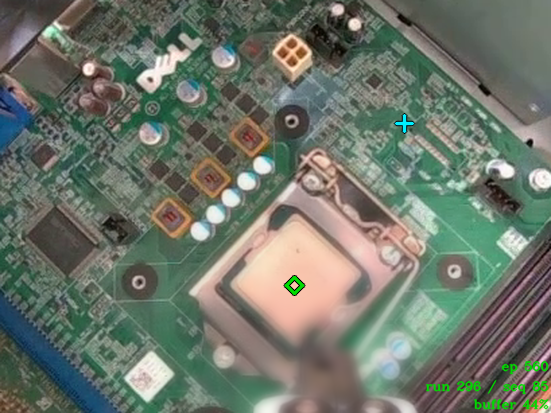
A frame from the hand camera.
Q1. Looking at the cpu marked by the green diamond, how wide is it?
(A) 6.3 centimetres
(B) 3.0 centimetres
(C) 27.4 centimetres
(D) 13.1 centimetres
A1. (B) 3.0 centimetres

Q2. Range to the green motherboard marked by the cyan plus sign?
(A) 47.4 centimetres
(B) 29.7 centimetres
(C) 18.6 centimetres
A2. (C) 18.6 centimetres

